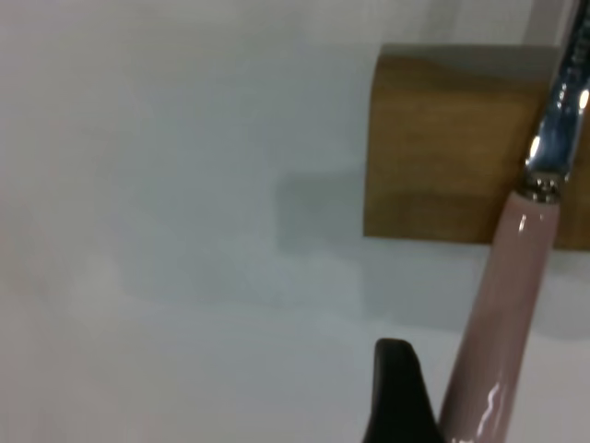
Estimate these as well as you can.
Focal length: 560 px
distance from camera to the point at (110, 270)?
Looks like 17.5 centimetres.
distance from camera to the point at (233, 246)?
Looks like 16.4 centimetres.
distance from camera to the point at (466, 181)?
Looks like 11.9 centimetres.
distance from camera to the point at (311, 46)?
Looks like 13.5 centimetres.
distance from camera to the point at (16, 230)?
Looks like 17.4 centimetres.
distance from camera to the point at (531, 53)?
Looks like 12.5 centimetres.
